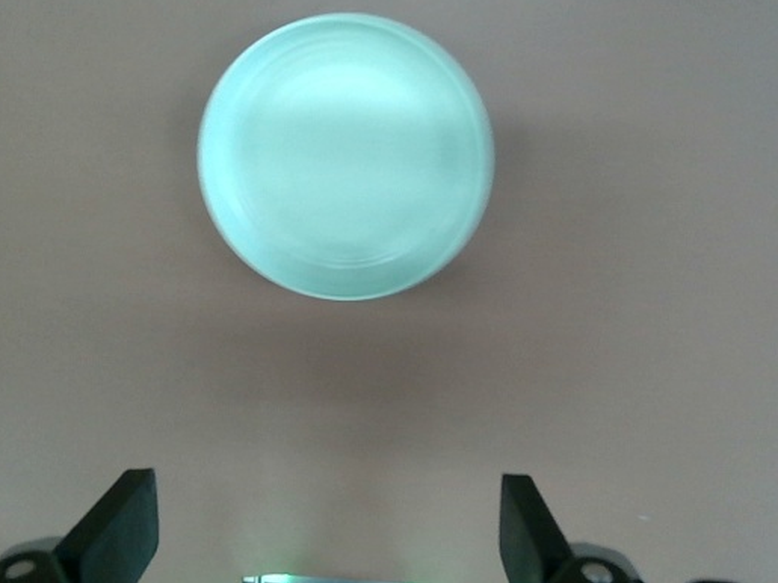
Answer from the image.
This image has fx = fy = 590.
fingertip-to-green plate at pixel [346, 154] distance: 293 mm.
